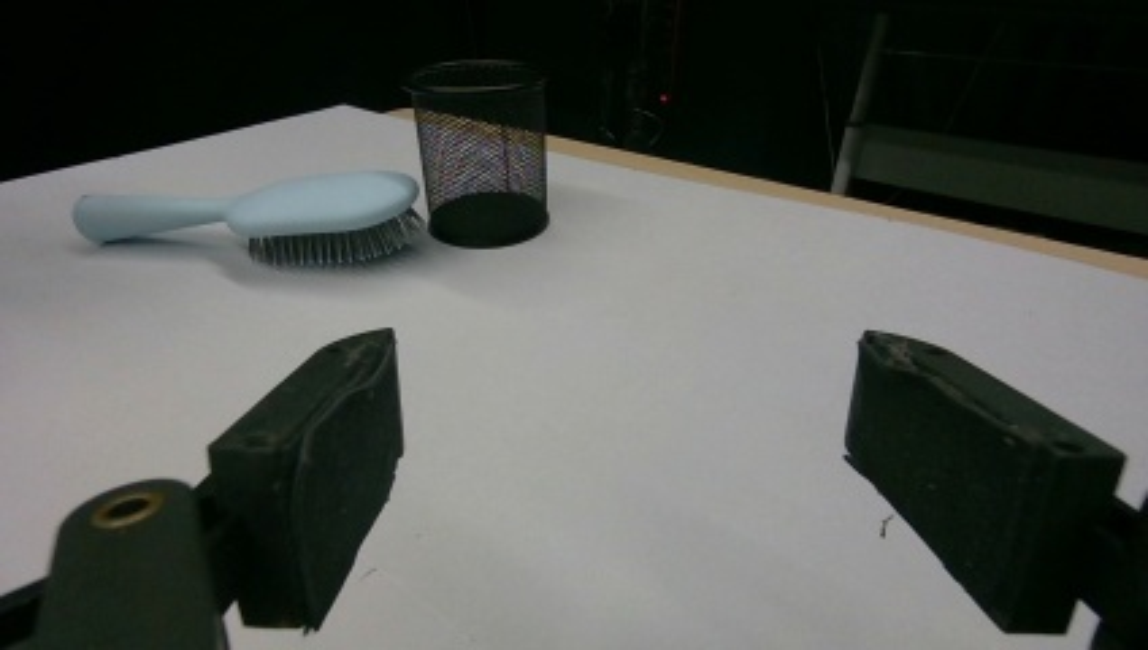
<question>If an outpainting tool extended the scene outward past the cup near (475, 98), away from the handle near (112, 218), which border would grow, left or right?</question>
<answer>right</answer>
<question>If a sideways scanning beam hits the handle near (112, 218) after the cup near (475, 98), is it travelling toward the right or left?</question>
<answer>left</answer>
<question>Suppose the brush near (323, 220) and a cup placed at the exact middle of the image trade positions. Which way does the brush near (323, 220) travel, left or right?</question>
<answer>right</answer>
